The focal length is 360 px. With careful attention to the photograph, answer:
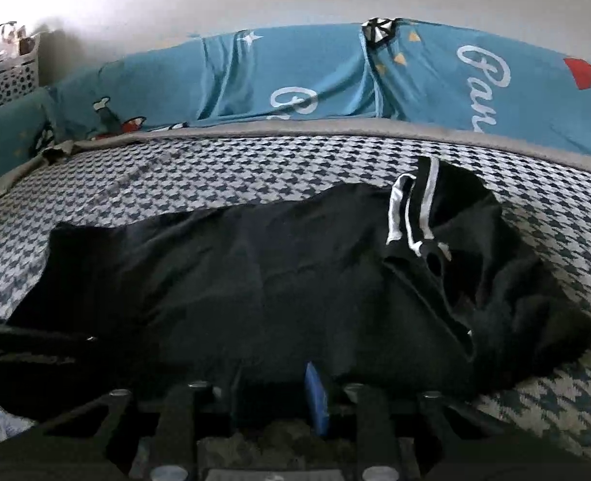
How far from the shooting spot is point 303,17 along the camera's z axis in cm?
56.4

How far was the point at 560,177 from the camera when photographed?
361mm

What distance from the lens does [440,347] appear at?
0.17m

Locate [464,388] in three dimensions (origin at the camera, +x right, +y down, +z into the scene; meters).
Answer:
(0.084, 0.069, 0.152)

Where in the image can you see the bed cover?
(586, 408)

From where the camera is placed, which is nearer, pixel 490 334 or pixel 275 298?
pixel 490 334

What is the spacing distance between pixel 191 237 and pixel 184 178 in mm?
160

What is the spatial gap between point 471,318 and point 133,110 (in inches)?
26.57

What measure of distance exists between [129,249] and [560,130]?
58.4 centimetres

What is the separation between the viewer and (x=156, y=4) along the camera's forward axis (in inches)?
23.78

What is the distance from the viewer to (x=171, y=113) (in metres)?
0.60

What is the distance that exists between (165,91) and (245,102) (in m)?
0.17

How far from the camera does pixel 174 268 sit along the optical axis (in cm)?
25.7

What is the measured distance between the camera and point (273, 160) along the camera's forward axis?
433 mm

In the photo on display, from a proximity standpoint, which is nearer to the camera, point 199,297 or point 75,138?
point 199,297

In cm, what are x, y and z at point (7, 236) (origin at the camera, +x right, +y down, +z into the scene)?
(-36.9, -1.8, 35.9)

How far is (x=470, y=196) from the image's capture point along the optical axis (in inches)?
10.51

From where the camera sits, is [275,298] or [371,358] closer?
[371,358]
